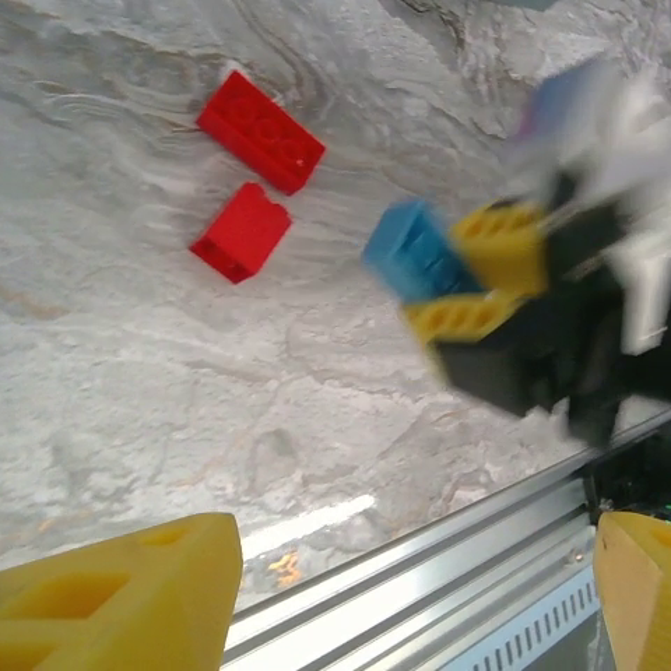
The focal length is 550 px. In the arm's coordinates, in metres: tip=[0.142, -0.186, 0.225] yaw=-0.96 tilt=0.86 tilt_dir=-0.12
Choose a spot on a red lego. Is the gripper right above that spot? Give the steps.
Red lego: at (239, 118)
Where the gripper would land: (146, 464)
Gap right in the picture ~ 0.029 m
Gap up in the picture ~ 0.180 m
Picture right, in the arm's axes = (cos(yaw), sin(yaw)) = (cos(-0.96), sin(-0.96)) = (0.574, -0.819)
Picture up, in the arm's axes = (-sin(yaw), cos(yaw)) = (0.819, 0.574)
Move = gap right * picture right + gap up * picture up = 0.029 * (0.574, -0.819) + 0.180 * (0.819, 0.574) = (0.164, 0.080) m
Target = tip + move = (0.142, -0.186) + (0.164, 0.080) = (0.306, -0.106) m
Distance to move = sqrt(0.164**2 + 0.080**2) = 0.182 m
Lined up (within 0.02 m)? 0.182 >= 0.02, so no
